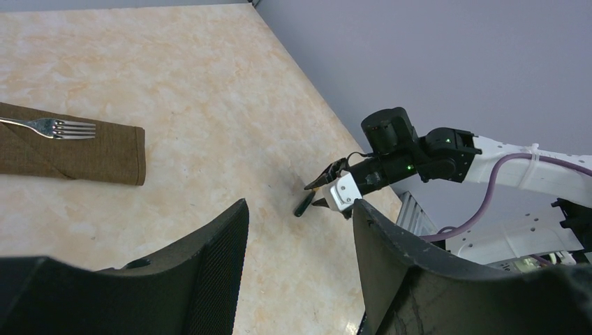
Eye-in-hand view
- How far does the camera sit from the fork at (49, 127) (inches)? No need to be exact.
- 13 in.
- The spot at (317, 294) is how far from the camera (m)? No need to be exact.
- 0.52 m.
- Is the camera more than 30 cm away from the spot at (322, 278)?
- Yep.
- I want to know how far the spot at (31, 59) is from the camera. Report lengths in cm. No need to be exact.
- 38 cm.
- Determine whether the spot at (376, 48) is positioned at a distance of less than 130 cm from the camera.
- Yep.
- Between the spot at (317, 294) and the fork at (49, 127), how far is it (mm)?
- 452 mm.
